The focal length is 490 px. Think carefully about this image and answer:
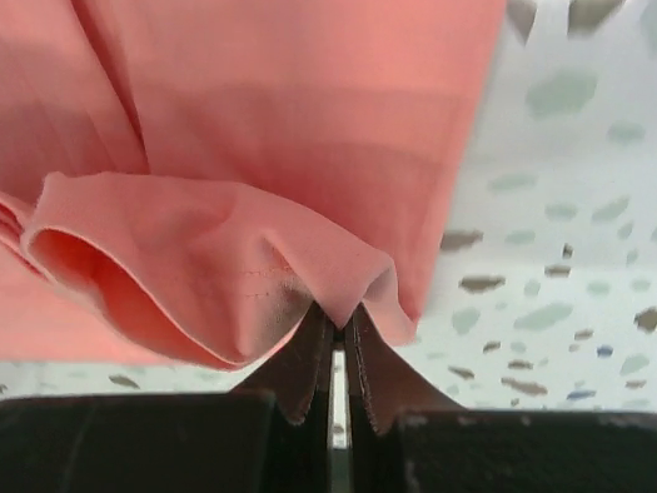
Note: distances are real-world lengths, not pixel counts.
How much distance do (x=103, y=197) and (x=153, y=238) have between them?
1.9 cm

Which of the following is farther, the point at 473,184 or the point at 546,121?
the point at 473,184

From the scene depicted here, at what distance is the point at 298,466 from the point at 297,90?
116 mm

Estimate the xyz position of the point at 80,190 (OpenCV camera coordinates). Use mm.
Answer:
(-72, -16, 144)

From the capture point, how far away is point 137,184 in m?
0.15

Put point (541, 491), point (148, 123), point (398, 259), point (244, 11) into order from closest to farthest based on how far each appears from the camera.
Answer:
point (541, 491) → point (244, 11) → point (148, 123) → point (398, 259)

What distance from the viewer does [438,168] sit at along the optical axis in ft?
0.53

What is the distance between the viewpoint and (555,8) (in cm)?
12.5

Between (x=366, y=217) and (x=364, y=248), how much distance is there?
0.04 m

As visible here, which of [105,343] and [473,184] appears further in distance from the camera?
[105,343]

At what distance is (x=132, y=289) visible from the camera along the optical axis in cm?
15.3

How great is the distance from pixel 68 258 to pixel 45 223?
15 mm

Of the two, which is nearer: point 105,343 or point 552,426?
point 552,426

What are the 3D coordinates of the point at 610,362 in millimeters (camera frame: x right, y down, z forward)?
(146, 60, 249)

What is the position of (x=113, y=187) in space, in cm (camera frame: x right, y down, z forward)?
(-6.5, -1.8, 15.0)

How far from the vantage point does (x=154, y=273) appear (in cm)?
14.1

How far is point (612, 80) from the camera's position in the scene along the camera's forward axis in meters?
0.14

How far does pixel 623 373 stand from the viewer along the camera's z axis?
0.26 m

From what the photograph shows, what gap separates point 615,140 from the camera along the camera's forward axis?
0.15 m

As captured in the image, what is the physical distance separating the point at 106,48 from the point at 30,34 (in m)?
0.02

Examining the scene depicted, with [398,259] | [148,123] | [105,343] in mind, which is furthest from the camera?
[105,343]

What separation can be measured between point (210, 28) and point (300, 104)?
3.2cm

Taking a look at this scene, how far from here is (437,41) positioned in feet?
0.43
